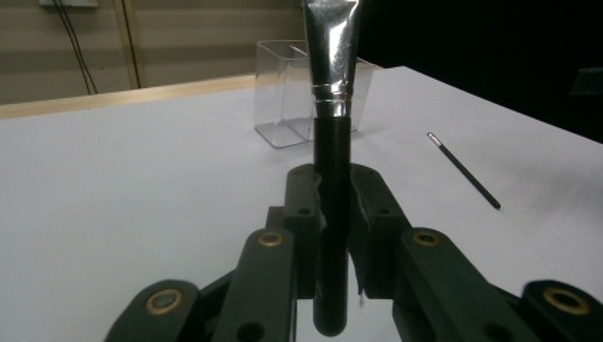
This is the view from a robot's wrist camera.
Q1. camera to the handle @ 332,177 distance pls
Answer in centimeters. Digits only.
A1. 8.6

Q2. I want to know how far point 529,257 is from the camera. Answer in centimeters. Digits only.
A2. 25.8

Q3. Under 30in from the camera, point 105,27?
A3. no

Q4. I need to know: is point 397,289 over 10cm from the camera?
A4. no

